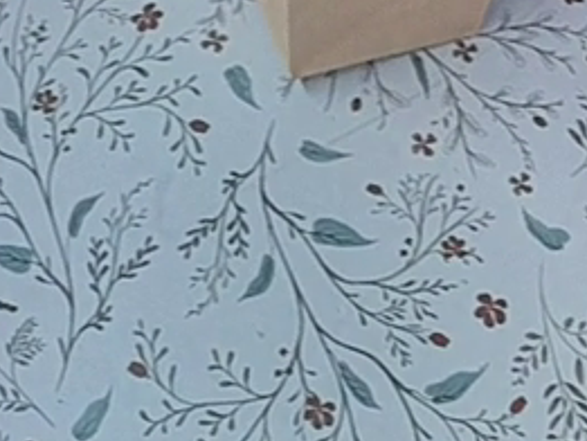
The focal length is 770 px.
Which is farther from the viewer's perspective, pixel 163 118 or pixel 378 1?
pixel 163 118

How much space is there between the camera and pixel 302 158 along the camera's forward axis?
39.7 centimetres

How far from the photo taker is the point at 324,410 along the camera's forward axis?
353 millimetres

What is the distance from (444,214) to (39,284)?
0.698 feet

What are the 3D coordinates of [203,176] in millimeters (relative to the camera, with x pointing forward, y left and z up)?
(400, 47, 23)

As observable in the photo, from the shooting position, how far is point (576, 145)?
15.14 inches

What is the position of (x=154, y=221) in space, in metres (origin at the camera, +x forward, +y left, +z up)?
(0.394, 0.072, 0.000)

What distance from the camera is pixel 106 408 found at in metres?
0.363

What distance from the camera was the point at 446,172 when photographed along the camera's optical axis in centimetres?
38.7

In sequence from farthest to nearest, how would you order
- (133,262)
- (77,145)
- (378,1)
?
(77,145), (133,262), (378,1)

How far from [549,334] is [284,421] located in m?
0.134

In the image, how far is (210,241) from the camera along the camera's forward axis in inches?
15.22

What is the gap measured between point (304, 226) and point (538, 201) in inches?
4.72

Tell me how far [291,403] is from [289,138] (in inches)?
5.41

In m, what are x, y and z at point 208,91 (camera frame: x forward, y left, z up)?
(0.416, 0.047, 0.071)

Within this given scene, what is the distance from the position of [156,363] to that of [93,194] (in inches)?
3.89

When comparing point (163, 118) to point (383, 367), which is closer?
point (383, 367)

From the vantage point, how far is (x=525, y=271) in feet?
1.198

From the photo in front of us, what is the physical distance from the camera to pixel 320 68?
1.316 feet

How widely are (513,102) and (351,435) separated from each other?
0.193 meters

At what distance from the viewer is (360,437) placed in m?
0.347

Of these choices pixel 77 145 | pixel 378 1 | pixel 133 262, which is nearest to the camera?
pixel 378 1
